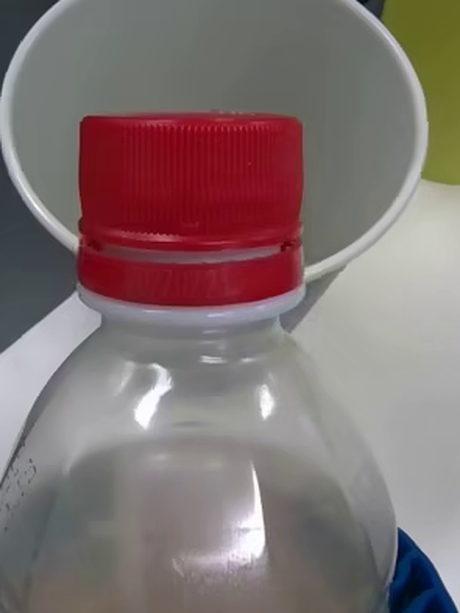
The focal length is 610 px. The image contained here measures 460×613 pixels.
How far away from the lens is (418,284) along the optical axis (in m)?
0.53

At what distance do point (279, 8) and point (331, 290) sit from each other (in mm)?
235

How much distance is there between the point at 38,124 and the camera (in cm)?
32.2

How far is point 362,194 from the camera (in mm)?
346

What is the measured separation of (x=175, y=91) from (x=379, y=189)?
0.538 feet

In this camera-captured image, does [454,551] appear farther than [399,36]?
No

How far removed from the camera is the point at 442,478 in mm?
465

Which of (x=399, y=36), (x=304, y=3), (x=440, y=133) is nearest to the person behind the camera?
(x=304, y=3)

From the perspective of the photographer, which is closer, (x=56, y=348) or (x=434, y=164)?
(x=56, y=348)

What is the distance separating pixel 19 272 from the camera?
1.34m

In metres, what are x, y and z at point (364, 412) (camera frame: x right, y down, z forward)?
(0.104, 0.083, 0.481)

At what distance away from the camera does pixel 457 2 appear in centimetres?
41.1

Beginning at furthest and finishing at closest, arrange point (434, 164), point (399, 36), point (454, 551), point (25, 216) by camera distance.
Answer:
point (25, 216) → point (434, 164) → point (399, 36) → point (454, 551)

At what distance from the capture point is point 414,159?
0.963ft

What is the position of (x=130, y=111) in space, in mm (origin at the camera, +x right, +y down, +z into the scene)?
(-65, -127, 399)

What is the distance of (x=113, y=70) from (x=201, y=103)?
7.1 cm

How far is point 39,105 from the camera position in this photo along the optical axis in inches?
12.71

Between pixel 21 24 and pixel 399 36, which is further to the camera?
pixel 21 24

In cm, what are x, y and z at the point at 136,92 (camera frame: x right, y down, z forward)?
(-6.0, -13.7, 39.4)

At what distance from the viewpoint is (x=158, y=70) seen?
390 millimetres

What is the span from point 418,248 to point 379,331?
0.294 ft

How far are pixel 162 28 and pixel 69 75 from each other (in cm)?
6.7

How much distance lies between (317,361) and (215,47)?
24.6 centimetres
